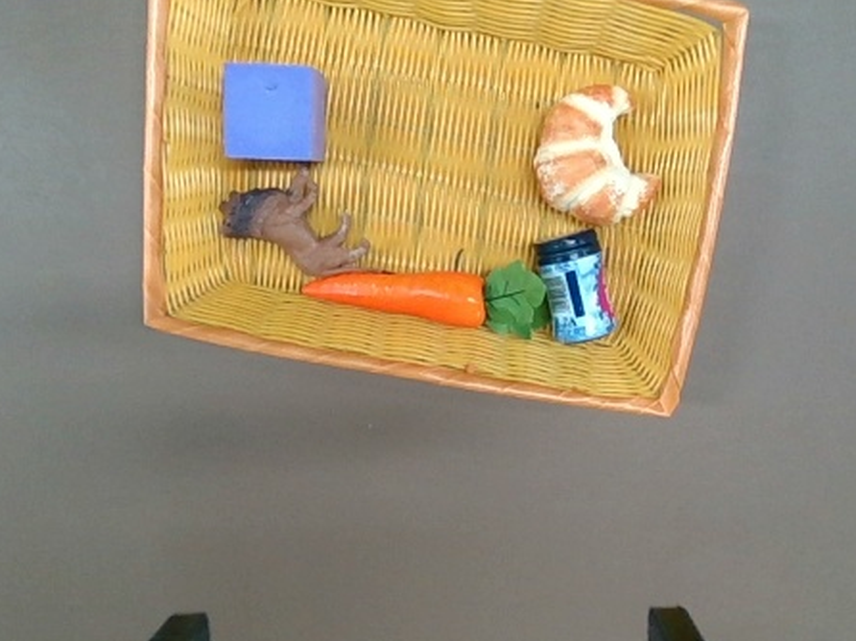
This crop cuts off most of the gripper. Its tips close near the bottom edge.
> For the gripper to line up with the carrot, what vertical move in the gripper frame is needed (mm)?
55 up
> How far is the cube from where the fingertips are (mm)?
424
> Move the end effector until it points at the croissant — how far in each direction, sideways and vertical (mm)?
93 right; 155 up
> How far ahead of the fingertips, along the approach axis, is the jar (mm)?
383
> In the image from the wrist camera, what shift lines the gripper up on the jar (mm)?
84 right; 62 up
